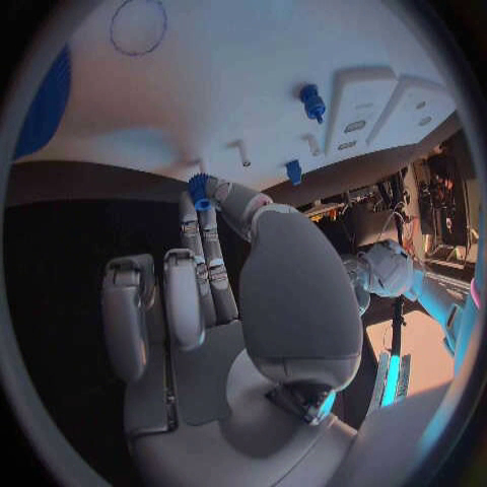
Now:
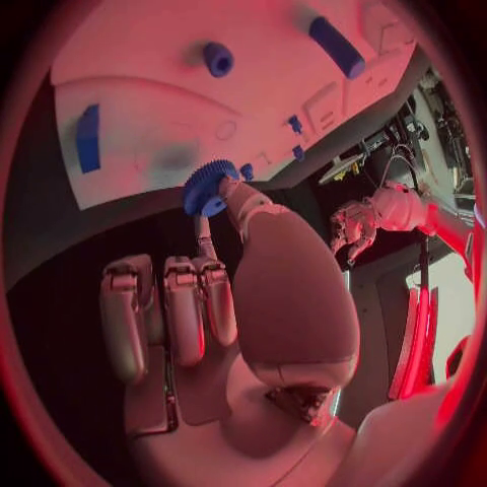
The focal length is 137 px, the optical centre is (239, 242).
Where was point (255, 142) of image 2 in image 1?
[227, 108]
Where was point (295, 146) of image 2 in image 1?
[292, 160]
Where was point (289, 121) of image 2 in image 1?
[304, 95]
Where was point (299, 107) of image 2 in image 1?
[330, 75]
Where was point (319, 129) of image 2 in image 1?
[335, 145]
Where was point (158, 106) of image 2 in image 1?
out of view
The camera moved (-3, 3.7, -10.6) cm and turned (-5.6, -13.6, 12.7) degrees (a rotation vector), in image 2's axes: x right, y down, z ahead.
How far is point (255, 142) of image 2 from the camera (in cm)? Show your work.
Match in image 1: (227, 108)
Lens distortion: too large to triangulate
Estimated depth ≈ 17.6 cm
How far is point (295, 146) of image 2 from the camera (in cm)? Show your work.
Match in image 1: (292, 160)
Lens distortion: too large to triangulate
Estimated depth ≈ 24.4 cm
